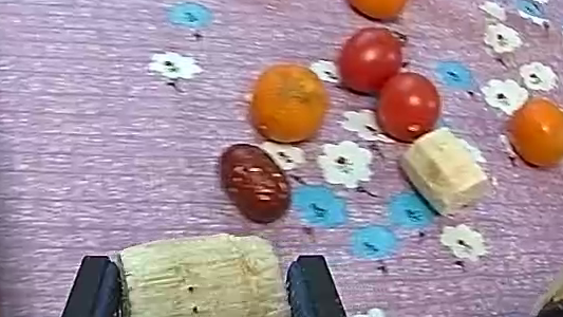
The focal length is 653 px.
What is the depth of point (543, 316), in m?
0.138
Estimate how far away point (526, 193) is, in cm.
28.1
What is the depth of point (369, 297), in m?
0.223
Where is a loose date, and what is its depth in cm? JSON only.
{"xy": [256, 182], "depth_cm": 23.2}
